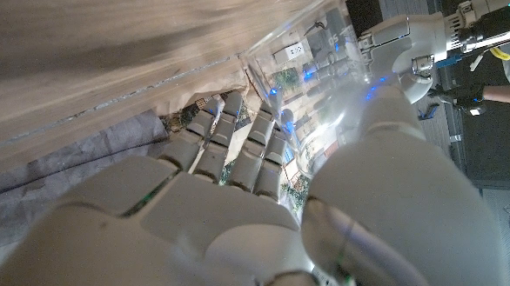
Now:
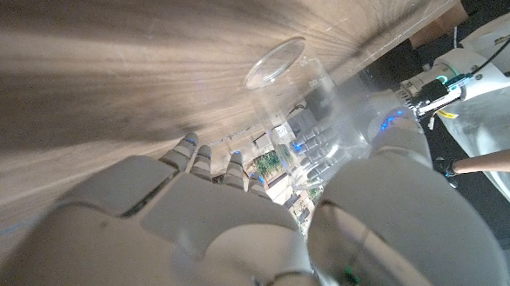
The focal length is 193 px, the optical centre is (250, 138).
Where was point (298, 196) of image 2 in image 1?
[310, 117]
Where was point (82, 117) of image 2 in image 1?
[48, 49]
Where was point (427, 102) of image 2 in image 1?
[479, 38]
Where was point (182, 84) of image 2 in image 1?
[156, 8]
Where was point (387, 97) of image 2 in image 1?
[431, 25]
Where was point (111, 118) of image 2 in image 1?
[84, 47]
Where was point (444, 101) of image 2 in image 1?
[503, 38]
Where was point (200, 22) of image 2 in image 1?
out of view
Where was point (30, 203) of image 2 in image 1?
[43, 114]
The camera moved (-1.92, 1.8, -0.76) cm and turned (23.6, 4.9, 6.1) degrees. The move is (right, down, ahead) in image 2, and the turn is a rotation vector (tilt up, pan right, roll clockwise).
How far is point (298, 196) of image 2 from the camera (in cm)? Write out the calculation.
In image 1: (310, 117)
Lens distortion: small
With the camera's turn undone = (310, 117) rotated by (-23.6, -4.9, -6.1) degrees = (296, 192)
Parallax in y = 192 - 196 = -4 px, too small to triangulate
Depth by eye ≈ 88.1 cm
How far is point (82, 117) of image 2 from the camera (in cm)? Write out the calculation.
In image 1: (48, 49)
Lens distortion: small, but non-square pixels can throw off triangulation
Depth by eye ≈ 9.1 cm
